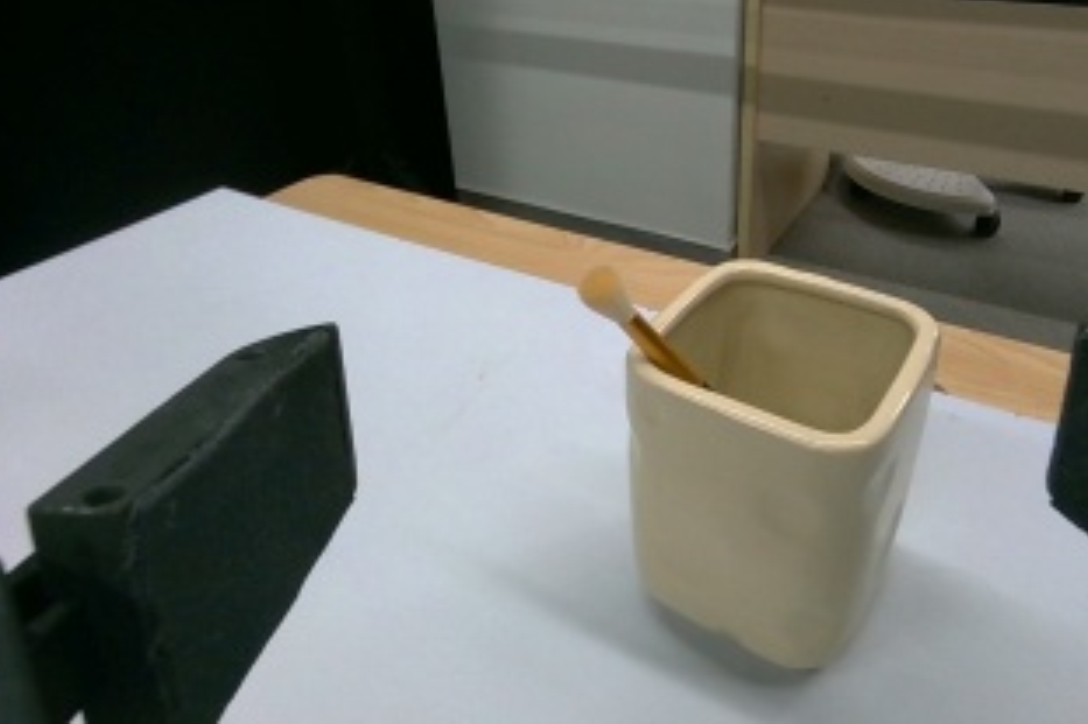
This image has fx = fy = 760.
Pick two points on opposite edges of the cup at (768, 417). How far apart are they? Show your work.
Real span ≈ 12.4 cm
Edge pixels: (715, 631), (804, 275)
Span in the image = √((804 - 715)² + (631 - 275)²) = 367 px
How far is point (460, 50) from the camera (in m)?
1.781
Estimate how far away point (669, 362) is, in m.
0.229
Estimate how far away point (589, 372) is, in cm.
39.9
